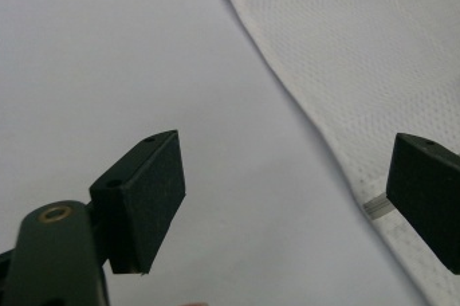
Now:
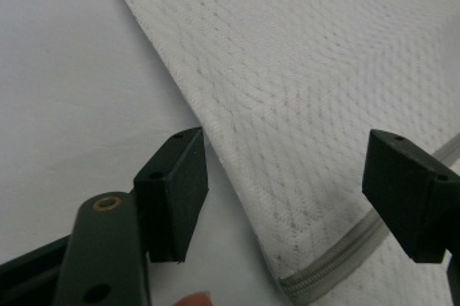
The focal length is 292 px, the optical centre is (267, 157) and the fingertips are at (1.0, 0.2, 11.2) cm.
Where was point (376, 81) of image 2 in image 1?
[413, 112]
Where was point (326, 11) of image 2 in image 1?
[378, 75]
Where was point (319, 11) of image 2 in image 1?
[373, 75]
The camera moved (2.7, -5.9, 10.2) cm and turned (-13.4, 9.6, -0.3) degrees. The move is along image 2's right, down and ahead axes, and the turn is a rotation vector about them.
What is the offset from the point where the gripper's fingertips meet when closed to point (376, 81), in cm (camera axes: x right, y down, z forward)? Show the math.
Same point in image 1: (413, 112)
Lens distortion: small
Corrected for the turn = (413, 112) rotated by (13.4, -9.6, 0.3) degrees = (363, 44)
Parallax in y = 44 - 81 = -37 px
Pixels from centre = 44 - 157 = -113 px
Depth = (focal length * move down - pixels from centre * move ahead) / parallax = (292 * (-5.9) - (-113) * 10.2) / (-37) = (-1722.8 - (-1152.6)) / (-37) = -570.2 / (-37) = 15.4 cm
Right of the camera = (x - centre x) * depth / focal length = (376 - 267) * 15.4 / 292 = 5.7 cm
Down from the camera = (y - centre y) * depth / focal length = (81 - 157) * 15.4 / 292 = -4.0 cm
From the fingertips = (right, down, depth) - fingertips = (5.7, -4.0, 15.4) - (1.0, 0.2, 11.2) = (4.7, -4.2, 4.2) cm
Between the fingers? no
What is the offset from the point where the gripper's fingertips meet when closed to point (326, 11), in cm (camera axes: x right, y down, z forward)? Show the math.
Same point in image 1: (378, 75)
Lens distortion: small
Corrected for the turn = (378, 75) rotated by (13.4, -9.6, 0.3) degrees = (333, 2)
Parallax in y = 2 - 11 = -9 px, too small to triangulate
Estimated depth: about 16.0 cm
Right of the camera = (x - centre x) * depth / focal length = (326 - 267) * 16.0 / 292 = 3.2 cm
Down from the camera = (y - centre y) * depth / focal length = (11 - 157) * 16.0 / 292 = -8.0 cm
From the fingertips = (right, down, depth) - fingertips = (3.2, -8.0, 16.0) - (1.0, 0.2, 11.2) = (2.2, -8.2, 4.8) cm
Between the fingers? no
